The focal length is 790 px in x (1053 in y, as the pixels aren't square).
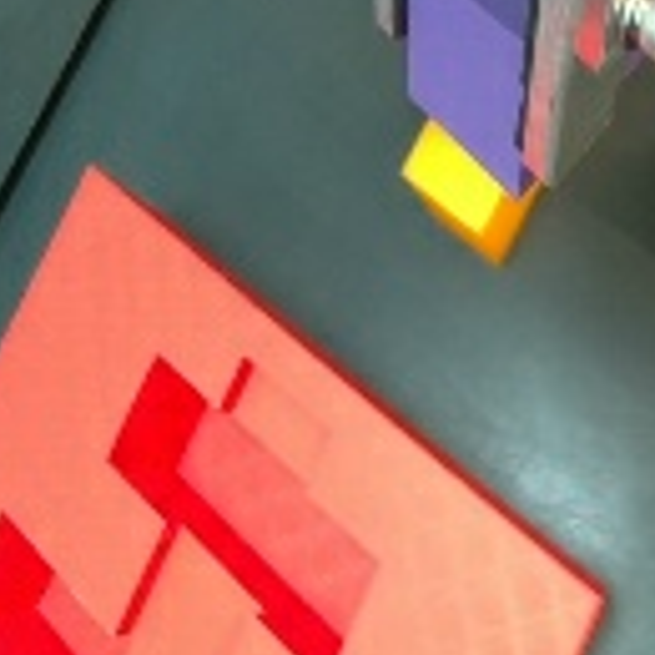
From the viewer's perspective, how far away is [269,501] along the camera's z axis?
329mm

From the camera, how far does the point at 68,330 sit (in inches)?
12.59

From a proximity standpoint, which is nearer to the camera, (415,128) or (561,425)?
(561,425)

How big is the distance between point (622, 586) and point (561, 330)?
0.073 metres

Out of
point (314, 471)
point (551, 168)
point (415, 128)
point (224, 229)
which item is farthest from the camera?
point (224, 229)

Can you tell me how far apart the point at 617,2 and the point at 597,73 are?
1.9cm

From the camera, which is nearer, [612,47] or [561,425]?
[612,47]

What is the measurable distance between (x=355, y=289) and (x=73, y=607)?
0.152m

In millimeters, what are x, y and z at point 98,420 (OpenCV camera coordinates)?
(-83, 25, 308)

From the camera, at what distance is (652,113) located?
29.7cm

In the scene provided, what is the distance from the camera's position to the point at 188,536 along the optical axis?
0.979 ft

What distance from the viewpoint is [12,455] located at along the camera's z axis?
0.320 m

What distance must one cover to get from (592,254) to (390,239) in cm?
8.4

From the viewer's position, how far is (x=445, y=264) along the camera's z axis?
1.055 ft

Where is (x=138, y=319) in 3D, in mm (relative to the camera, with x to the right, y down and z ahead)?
(-69, -3, 308)

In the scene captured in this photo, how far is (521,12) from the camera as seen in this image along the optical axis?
133 mm

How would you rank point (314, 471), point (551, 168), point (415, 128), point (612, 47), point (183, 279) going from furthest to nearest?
1. point (415, 128)
2. point (183, 279)
3. point (314, 471)
4. point (551, 168)
5. point (612, 47)

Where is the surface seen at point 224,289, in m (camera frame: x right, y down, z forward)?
(-0.037, -0.011, 0.296)

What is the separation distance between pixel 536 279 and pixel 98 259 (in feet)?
0.561

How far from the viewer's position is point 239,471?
13.21 inches

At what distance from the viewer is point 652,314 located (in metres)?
0.287

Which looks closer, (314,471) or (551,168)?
(551,168)

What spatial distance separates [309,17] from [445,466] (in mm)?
182
